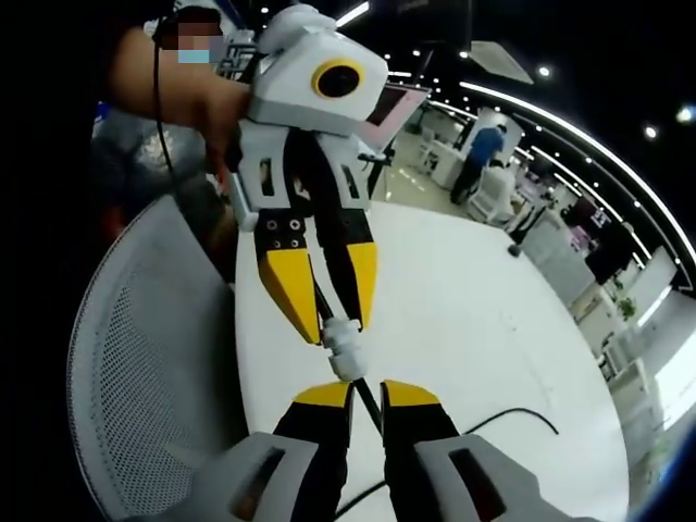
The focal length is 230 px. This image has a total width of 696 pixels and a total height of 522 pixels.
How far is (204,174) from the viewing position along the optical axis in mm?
539

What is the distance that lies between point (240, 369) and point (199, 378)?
0.057m

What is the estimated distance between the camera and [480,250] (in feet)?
2.377

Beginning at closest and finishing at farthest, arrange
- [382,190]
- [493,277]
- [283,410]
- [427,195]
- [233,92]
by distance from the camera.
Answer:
[233,92] → [283,410] → [493,277] → [382,190] → [427,195]

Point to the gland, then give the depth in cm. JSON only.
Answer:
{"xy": [339, 346], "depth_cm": 11.0}

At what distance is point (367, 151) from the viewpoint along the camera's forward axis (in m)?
0.563

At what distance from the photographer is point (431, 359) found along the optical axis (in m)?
0.347

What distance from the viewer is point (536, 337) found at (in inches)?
19.27

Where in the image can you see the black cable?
(370, 406)

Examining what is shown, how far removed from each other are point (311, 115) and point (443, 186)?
4139mm

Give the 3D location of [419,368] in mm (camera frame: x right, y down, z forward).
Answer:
(95, 154, 329)

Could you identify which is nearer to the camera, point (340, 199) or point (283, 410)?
point (340, 199)

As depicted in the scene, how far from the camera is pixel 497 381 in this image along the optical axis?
0.349 metres

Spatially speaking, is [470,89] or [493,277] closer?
[493,277]

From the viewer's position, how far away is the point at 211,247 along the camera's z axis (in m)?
0.614

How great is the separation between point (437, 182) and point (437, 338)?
157.08 inches

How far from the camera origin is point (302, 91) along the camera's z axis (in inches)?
3.70

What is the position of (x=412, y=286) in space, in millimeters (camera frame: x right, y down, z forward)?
(112, 34, 463)

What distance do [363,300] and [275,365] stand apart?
200mm
